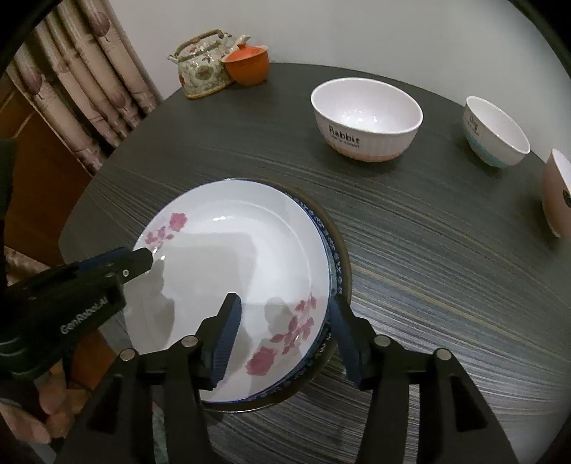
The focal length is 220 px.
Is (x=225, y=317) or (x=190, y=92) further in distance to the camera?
(x=190, y=92)

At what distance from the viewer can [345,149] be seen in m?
0.19

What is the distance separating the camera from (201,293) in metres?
0.18

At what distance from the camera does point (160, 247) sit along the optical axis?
186 millimetres

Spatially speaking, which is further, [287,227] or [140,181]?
[140,181]

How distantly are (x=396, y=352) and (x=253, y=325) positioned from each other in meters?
0.11

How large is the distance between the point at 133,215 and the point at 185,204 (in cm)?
12.6

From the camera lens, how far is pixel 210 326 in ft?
0.28

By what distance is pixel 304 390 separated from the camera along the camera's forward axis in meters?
0.14

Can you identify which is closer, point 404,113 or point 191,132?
point 404,113

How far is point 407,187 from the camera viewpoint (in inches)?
7.73

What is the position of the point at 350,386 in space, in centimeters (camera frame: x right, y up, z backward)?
(5.1, -11.2, -13.8)

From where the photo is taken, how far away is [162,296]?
0.575ft

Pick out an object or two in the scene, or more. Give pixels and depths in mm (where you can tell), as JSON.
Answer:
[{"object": "dark round table", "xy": [446, 268], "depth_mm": 158}, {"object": "pink bowl", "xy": [557, 195]}, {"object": "blue-banded bowl", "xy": [496, 134]}, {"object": "orange lidded cup", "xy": [248, 64], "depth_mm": 281}, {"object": "blue-rimmed plate", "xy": [337, 264]}, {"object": "flowered teapot", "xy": [203, 66], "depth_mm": 294}]

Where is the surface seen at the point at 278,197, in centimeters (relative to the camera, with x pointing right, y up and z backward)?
(-0.5, 3.3, -16.5)

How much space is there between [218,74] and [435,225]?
1.411 feet

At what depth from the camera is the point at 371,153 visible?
17.8 cm

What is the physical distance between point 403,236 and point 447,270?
0.05 meters
